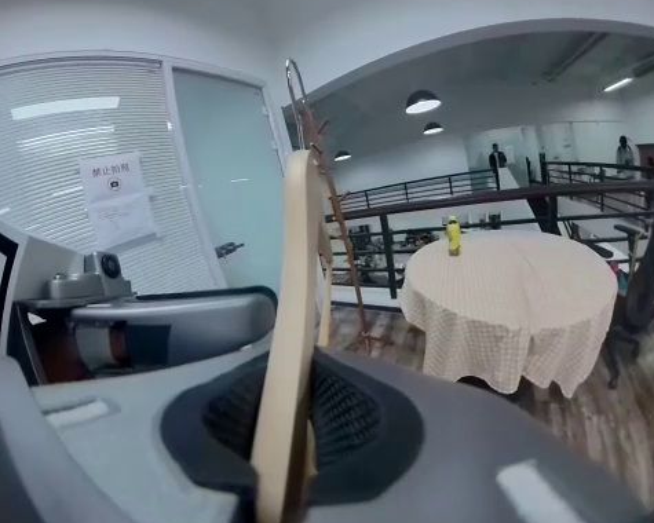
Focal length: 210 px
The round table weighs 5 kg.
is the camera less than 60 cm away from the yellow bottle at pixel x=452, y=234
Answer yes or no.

No.

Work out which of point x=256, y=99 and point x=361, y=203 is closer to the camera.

Looks like point x=256, y=99.

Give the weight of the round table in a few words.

5 kg

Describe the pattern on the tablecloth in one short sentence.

It has a small, light checked pattern.

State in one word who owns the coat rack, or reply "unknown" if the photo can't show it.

Unknown

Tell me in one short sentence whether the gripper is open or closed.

I can't tell whether the gripper is open or closed from this view.

